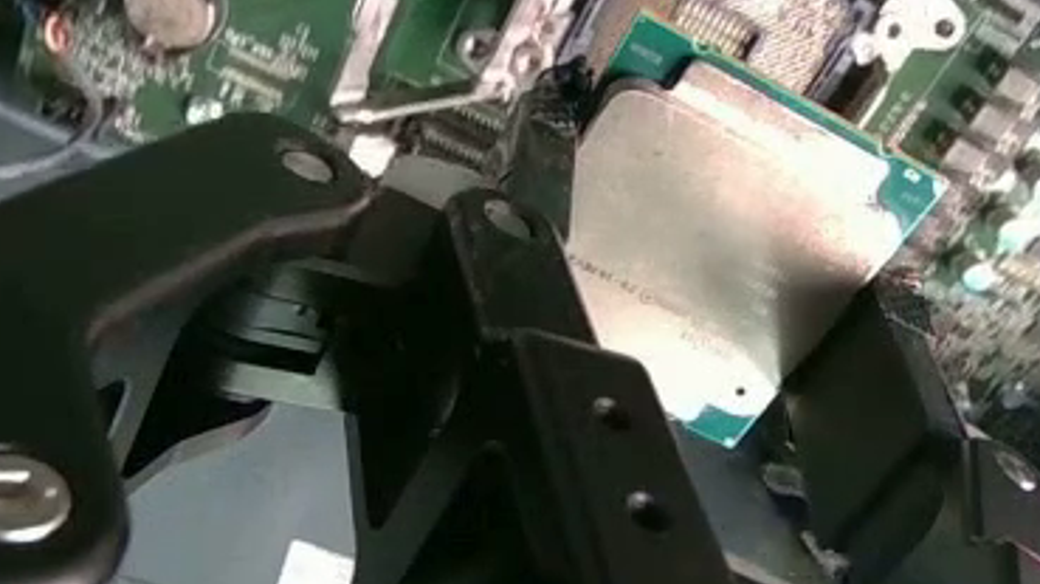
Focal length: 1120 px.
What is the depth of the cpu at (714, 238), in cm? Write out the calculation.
Actual size ~ 4.3 cm
Edges: (575, 147), (834, 317)
Apparent size = sqrt((834 - 575)**2 + (317 - 147)**2) = 310 px
Distance from the camera = focal length * actual size / apparent size = 1120 * 4.3 / 310 = 15.5 cm
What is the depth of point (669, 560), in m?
0.076
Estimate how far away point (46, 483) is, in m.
0.064
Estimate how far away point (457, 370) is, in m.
0.100
